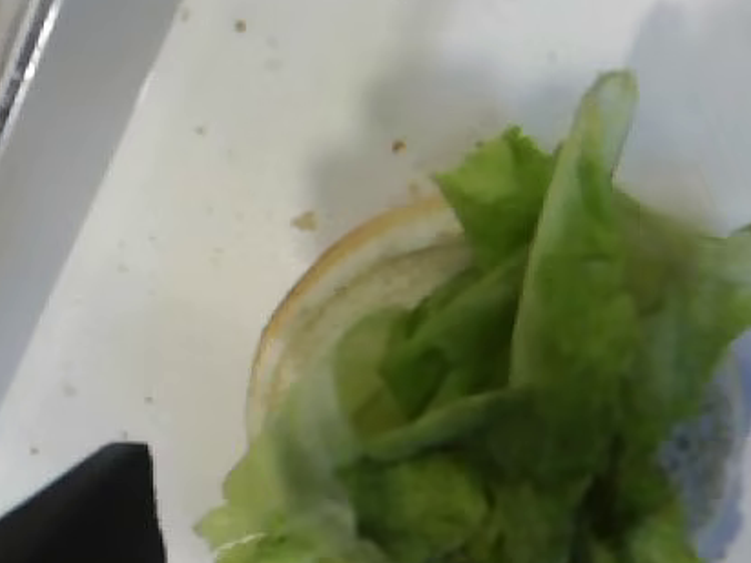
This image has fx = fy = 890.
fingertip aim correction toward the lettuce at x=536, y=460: Right: 0.01 metres and up: 0.00 metres
